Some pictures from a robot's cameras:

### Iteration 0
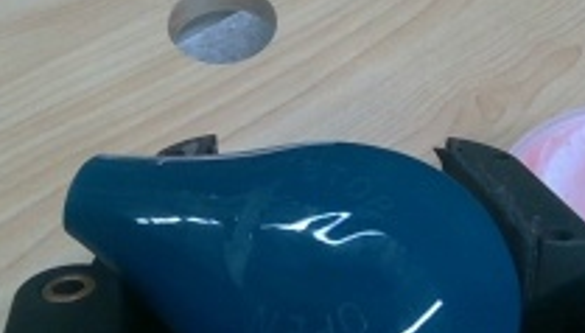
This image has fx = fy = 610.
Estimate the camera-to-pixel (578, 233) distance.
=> I'd estimate 3.1 inches.
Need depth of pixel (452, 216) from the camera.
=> It's roughly 2.9 inches from the lens.

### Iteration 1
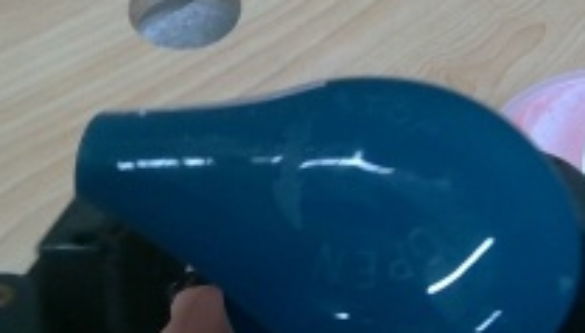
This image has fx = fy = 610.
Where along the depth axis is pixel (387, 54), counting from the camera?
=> Roughly 10.4 inches.
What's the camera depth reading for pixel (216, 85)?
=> I'd say 9.9 inches.

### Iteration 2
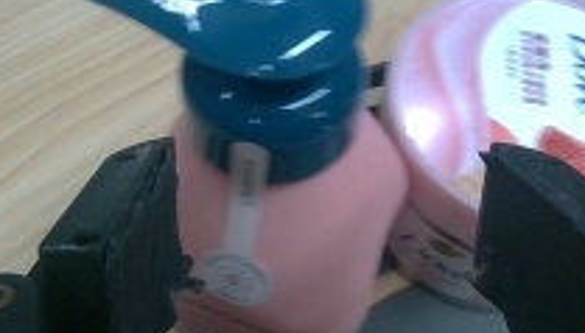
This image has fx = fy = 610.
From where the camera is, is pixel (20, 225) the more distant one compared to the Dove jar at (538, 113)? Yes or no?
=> Yes
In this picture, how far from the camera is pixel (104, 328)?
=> Looks like 2.9 inches.
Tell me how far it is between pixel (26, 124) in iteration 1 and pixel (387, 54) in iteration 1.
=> The distance is about 6.0 inches.
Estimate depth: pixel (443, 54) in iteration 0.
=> Close to 10.8 inches.
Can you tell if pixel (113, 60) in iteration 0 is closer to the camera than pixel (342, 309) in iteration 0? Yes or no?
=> No
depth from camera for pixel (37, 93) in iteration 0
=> That's 10.1 inches.
